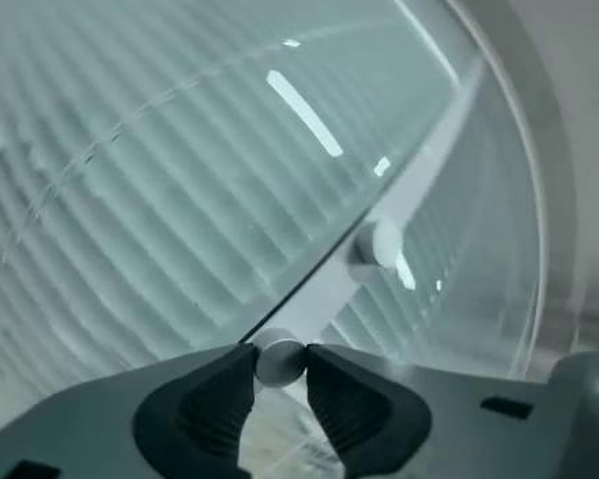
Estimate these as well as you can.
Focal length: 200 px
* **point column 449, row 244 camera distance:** 27.8 cm.
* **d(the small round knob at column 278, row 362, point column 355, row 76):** 27.2 cm.
